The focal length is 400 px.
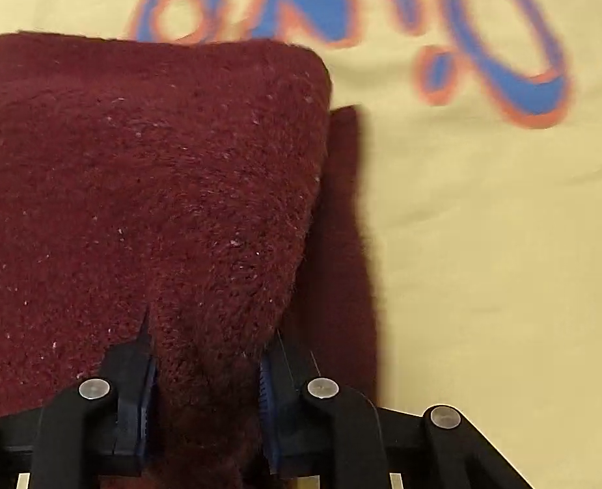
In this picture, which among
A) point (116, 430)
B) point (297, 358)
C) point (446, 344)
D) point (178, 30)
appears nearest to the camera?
point (116, 430)

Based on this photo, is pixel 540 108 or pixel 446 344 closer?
pixel 446 344

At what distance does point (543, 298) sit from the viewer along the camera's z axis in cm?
22.5

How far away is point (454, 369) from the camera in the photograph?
0.216 meters

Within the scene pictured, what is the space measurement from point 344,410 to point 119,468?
4.5 centimetres

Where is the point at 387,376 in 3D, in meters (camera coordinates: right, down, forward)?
(0.050, 0.073, 0.214)

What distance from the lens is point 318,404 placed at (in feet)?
0.253

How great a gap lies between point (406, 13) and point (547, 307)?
0.223 m

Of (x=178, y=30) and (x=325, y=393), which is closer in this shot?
(x=325, y=393)

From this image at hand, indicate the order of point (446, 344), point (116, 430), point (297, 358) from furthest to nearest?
point (446, 344)
point (297, 358)
point (116, 430)

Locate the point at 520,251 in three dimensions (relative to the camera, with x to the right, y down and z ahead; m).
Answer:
(0.140, 0.008, 0.228)

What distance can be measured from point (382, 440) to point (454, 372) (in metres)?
0.170

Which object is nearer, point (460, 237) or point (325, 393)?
point (325, 393)

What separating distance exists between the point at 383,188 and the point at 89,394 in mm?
194

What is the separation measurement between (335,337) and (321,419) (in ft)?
0.359

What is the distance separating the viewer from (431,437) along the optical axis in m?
0.070

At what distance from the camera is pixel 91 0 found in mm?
247

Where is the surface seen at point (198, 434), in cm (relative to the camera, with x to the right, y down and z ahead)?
(-2.4, 4.9, 9.2)

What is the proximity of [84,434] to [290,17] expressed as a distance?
27.0 cm

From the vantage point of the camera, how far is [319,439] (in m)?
0.074

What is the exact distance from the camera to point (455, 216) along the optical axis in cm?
23.0

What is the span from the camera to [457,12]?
26.0cm

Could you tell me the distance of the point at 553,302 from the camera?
0.225m
